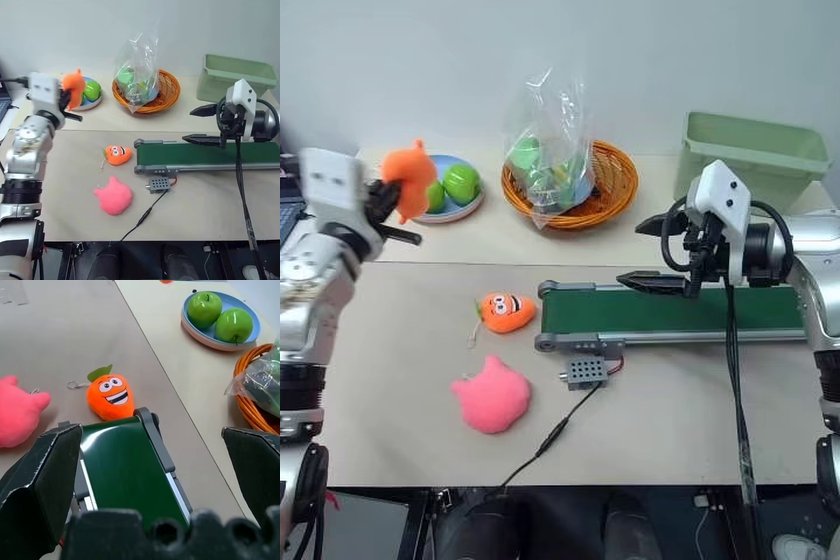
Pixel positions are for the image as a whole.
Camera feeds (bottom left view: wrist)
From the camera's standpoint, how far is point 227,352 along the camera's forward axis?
0.51 meters

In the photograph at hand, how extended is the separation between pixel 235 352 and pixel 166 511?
16.10 inches

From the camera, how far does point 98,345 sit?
1.444 feet

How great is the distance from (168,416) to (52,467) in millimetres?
330

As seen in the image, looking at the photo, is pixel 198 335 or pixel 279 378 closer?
pixel 279 378

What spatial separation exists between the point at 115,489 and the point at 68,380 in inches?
8.59

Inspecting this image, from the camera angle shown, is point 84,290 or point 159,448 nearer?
point 159,448

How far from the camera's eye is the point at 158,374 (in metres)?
0.44

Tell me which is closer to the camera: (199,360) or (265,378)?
(265,378)

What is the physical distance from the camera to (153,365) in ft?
1.48

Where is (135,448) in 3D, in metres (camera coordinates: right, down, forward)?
(-0.005, 0.034, 0.271)

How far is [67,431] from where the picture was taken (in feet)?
0.27

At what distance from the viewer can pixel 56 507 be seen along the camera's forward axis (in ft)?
0.22

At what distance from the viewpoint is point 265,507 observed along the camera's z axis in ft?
0.24

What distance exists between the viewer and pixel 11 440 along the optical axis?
27.1 cm

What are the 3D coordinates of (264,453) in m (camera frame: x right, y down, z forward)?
(0.039, 0.011, 0.073)

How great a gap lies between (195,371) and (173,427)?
0.495ft

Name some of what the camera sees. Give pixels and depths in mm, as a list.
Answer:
- belt (123, 466): 257 mm
